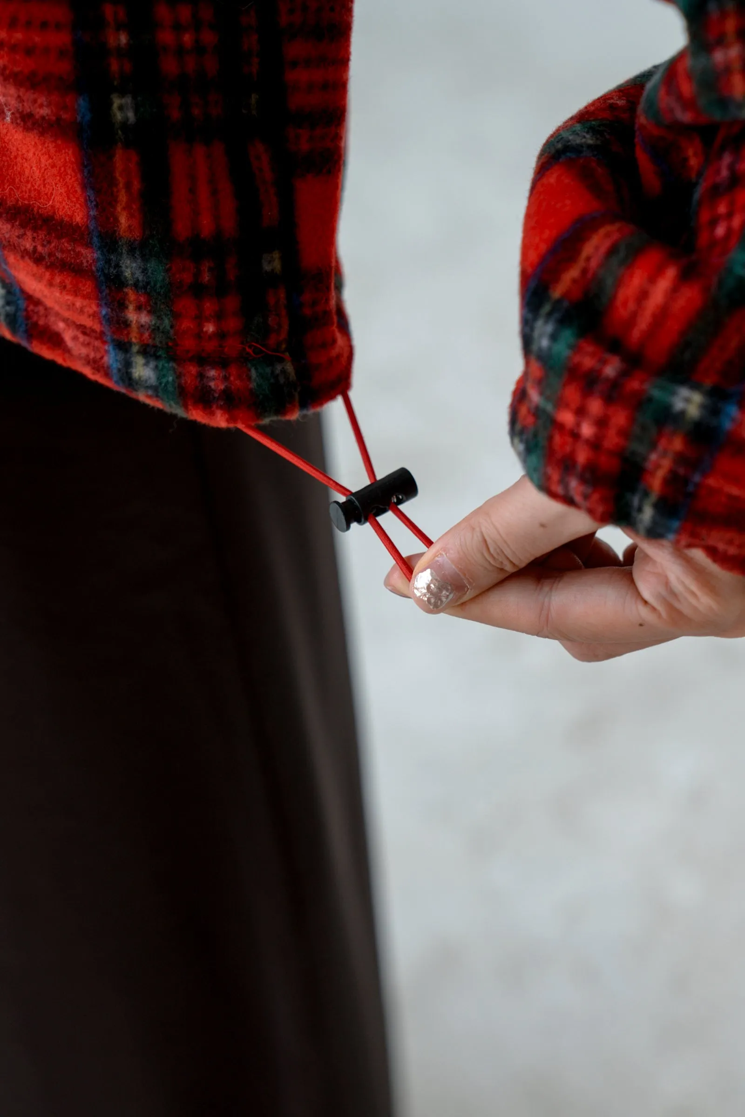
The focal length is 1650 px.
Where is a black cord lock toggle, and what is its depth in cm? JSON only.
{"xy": [373, 500], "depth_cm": 45.0}
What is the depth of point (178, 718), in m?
0.48
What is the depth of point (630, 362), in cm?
36.6
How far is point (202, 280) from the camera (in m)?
0.40
